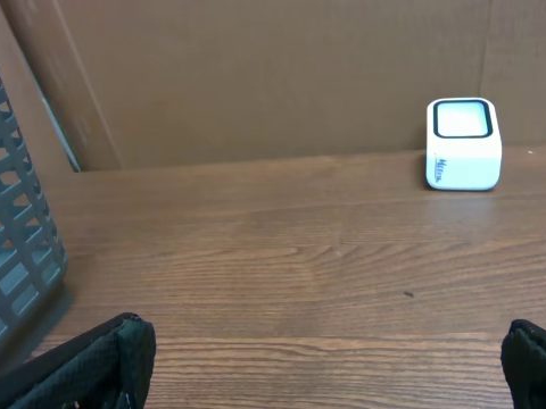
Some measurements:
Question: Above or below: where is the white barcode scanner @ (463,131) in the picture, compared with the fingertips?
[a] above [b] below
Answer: [a]

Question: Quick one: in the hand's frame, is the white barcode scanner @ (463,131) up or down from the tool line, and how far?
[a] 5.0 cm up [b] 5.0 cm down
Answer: [b]

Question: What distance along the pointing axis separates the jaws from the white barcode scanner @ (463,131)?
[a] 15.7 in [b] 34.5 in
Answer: [a]

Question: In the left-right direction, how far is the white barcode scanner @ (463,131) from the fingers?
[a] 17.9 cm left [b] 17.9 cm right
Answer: [b]

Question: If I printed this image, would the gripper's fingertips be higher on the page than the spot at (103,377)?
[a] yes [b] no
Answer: [a]

